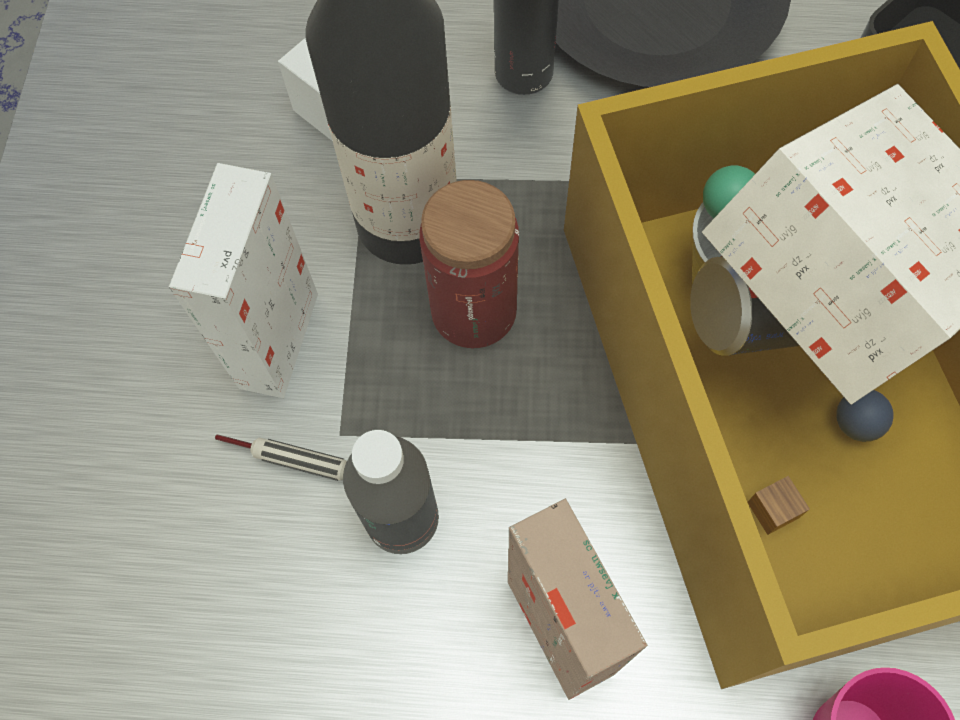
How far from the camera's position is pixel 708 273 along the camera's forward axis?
66.3cm

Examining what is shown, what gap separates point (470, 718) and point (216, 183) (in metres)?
0.401

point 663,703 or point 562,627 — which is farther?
point 663,703

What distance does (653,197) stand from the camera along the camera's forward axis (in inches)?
31.46

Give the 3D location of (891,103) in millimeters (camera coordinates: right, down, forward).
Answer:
(258, -161, 624)

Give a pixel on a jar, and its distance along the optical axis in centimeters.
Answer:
(470, 262), 66.3 centimeters

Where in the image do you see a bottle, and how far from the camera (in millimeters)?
(391, 492), 615 millimeters

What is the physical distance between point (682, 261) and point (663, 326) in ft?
0.721

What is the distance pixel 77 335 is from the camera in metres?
0.808

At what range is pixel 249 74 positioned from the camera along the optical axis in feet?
2.969

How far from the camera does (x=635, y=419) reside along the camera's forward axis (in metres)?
0.746

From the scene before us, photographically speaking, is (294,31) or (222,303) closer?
(222,303)

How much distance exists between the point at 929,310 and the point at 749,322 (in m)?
0.121

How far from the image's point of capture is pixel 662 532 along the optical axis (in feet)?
2.416

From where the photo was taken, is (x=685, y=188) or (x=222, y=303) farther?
(x=685, y=188)

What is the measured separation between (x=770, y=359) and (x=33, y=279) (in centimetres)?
60.6

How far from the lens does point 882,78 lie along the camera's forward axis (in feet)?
2.384

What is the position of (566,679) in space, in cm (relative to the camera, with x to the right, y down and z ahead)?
(5.6, 20.5, 64.0)

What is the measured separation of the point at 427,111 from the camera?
656 millimetres
